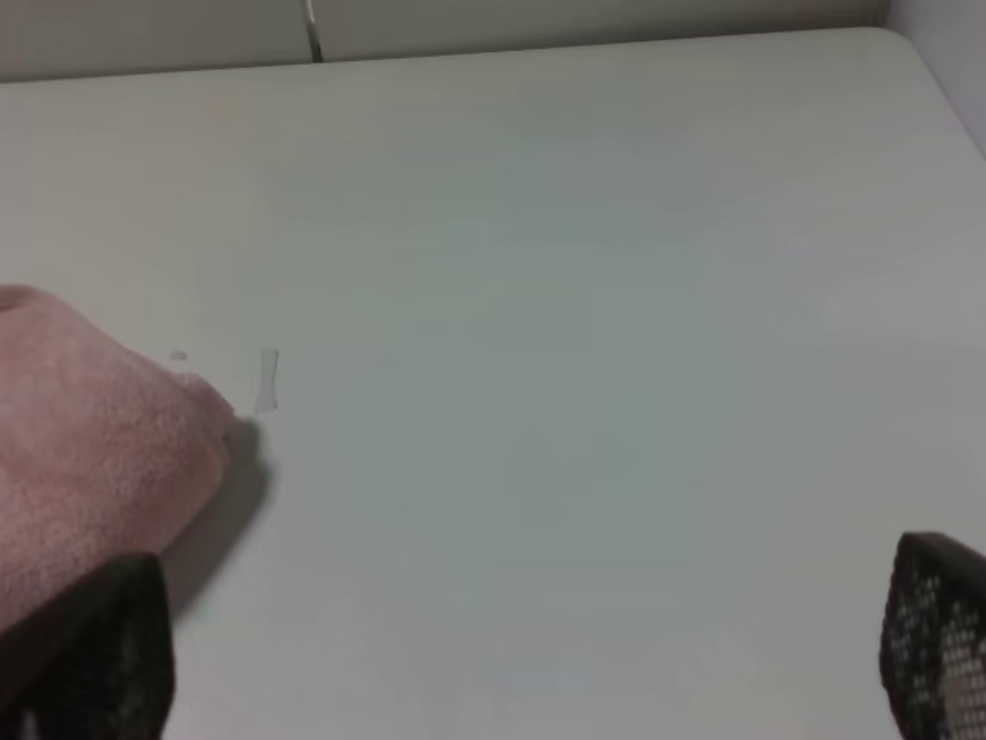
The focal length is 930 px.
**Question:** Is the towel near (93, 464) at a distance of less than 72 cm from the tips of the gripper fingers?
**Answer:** Yep

